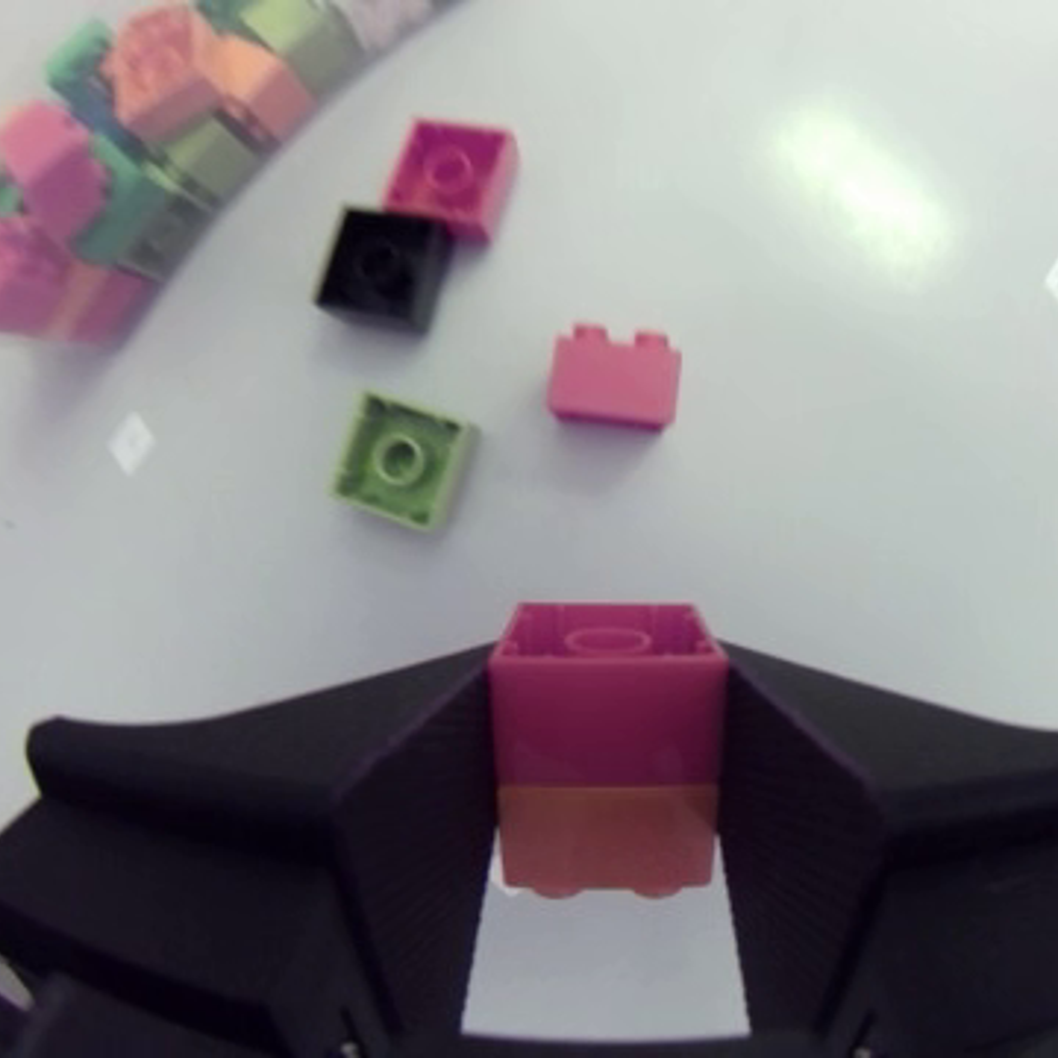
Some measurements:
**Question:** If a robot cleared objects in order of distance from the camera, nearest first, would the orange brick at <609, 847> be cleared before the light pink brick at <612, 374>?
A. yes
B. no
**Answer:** A

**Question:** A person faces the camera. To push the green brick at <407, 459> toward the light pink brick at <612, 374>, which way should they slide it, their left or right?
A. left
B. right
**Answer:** A

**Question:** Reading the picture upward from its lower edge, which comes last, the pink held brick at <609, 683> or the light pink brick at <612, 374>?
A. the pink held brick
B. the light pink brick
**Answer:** B

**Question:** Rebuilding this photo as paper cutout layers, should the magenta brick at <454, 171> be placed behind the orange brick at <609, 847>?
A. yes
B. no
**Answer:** A

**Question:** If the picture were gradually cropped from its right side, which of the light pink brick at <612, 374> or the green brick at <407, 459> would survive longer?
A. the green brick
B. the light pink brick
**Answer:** A

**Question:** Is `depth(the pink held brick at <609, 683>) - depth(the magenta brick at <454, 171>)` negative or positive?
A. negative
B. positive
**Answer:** A

